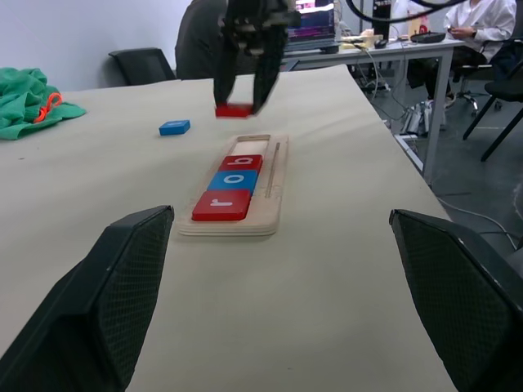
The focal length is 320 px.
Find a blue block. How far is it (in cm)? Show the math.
Position in the image: (237, 180)
Endpoints: (213, 178), (256, 182)
Apparent size = √((256 - 213)² + (182 - 178)²) = 43 px
Real size ≈ 3.1 cm
Depth = focal length × real size / apparent size = 320 × 3.1 / 43 = 23.1 cm
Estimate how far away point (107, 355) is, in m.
0.060
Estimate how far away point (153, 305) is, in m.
0.085
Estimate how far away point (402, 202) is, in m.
0.198
